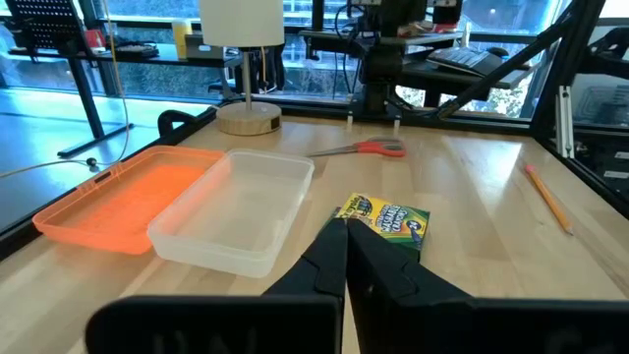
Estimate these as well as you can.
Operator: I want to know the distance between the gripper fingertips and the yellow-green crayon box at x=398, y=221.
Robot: 26.0 cm.
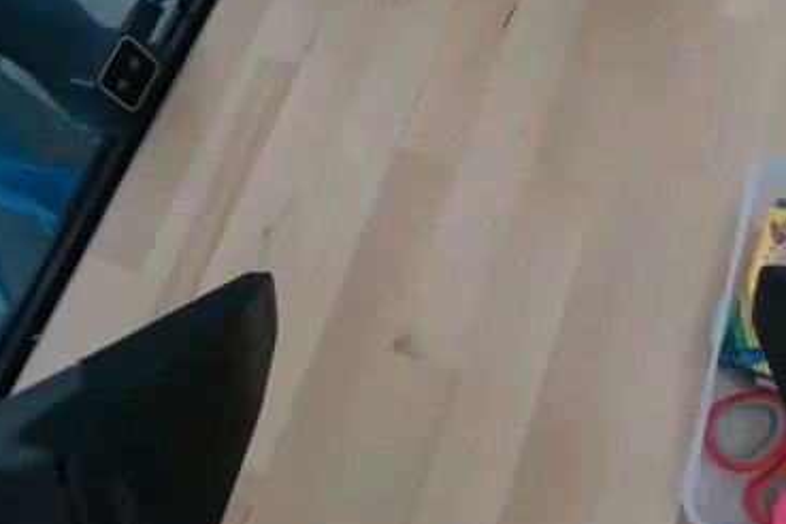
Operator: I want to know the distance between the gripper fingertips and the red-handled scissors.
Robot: 33.8 cm.
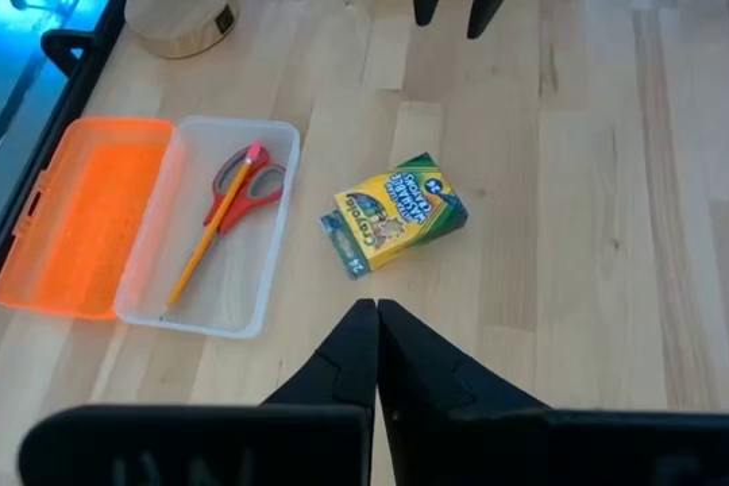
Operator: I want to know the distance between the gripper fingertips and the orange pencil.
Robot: 37.1 cm.
